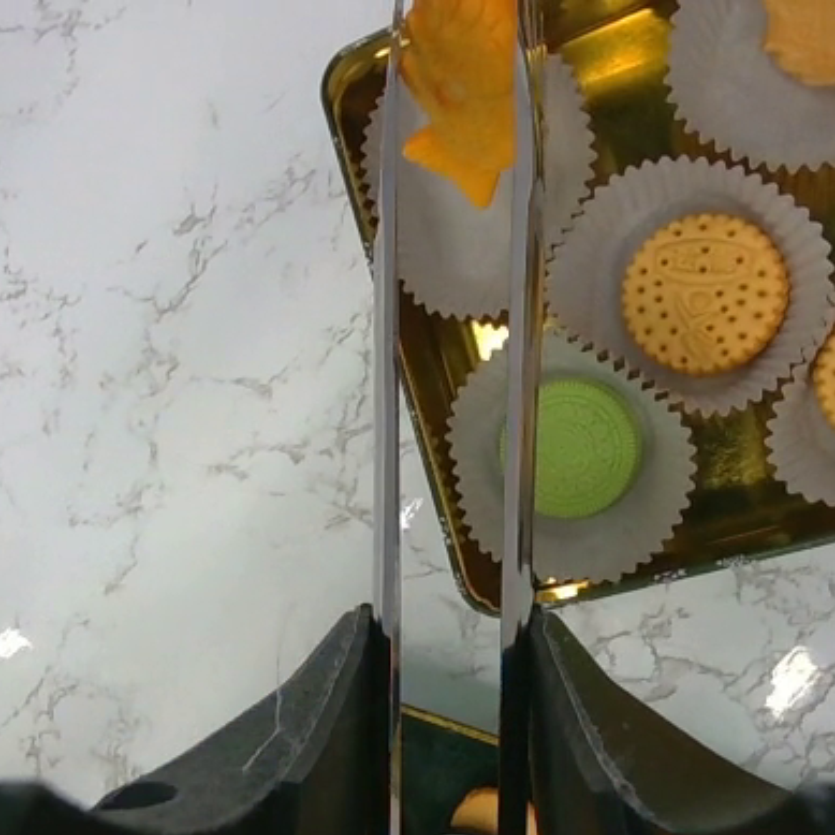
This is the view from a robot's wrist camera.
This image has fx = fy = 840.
### I need the orange shaped cookie near column 821, row 41 at the green cookie near column 587, row 428. Do I move it left or right in the picture?
left

### Which way, up or down in the image, would the orange shaped cookie near column 821, row 41 have to slide to end up at the green cookie near column 587, row 428?
down

